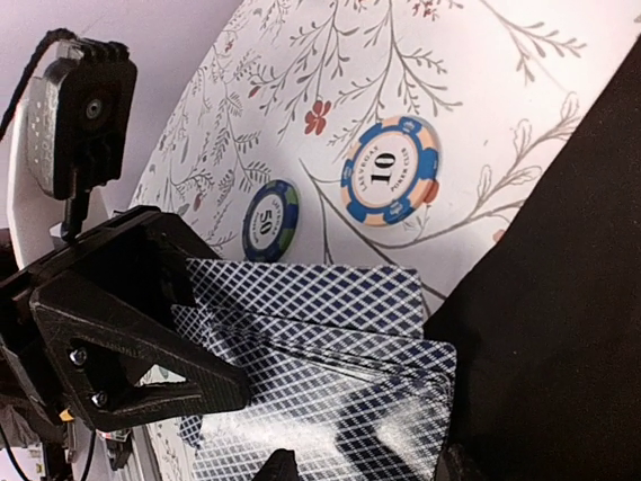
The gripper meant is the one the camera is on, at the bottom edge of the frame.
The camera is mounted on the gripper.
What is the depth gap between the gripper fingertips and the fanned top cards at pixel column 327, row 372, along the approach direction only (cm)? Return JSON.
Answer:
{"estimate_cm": 2.5}
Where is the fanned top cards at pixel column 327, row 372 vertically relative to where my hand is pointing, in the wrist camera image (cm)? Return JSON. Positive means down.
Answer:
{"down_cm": -1.2}
